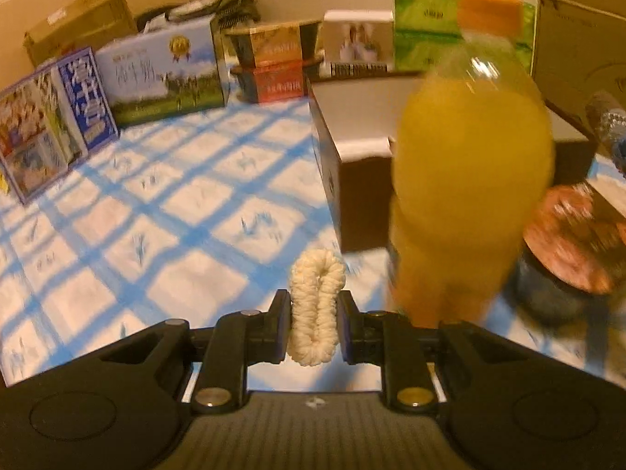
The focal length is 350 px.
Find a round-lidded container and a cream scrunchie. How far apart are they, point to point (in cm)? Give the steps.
Round-lidded container: at (578, 239), depth ≈ 24.0 cm
Cream scrunchie: at (315, 308), depth ≈ 15.2 cm
Gap across the image ≈ 23.4 cm
Depth gap = 24.0 − 15.2 = 8.8 cm
Total distance = √(gap across the image² + depth gap²) = √(23.4² + 8.8²) = 25.0 cm
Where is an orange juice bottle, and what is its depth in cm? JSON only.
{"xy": [472, 180], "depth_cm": 14.1}
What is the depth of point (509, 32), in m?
0.116
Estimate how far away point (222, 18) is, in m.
1.150
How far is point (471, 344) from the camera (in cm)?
8.0
